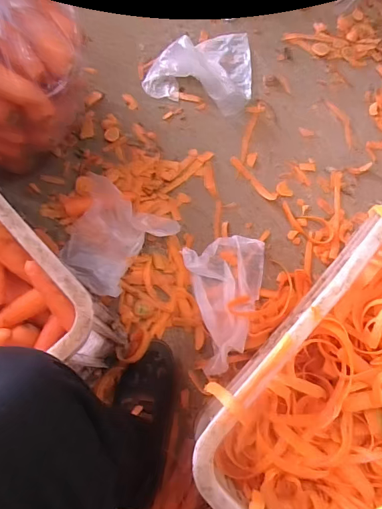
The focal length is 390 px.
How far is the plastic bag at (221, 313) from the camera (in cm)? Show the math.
Opposite edges: (186, 247), (212, 376)
Real size: about 22.4 cm
Size in the image = sqrt((212 - 186)^2 + (376 - 247)^2) = 132 px
Distance from the camera = focal length * real size / size in the image = 390 * 22.4 / 132 = 66.2 cm
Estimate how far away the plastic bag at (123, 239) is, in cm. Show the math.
Opposite edges: (88, 176), (178, 232)
Real size: about 18.5 cm
Size in the image = sqrt((178 - 88)^2 + (232 - 176)^2) = 106 px
Distance from the camera = focal length * real size / size in the image = 390 * 18.5 / 106 = 68.1 cm
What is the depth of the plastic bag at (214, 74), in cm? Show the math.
Opposite edges: (141, 82), (252, 82)
Real size: about 23.0 cm
Size in the image = 252 - 141 = 111 px
Distance from the camera = focal length * real size / size in the image = 390 * 23.0 / 111 = 80.8 cm
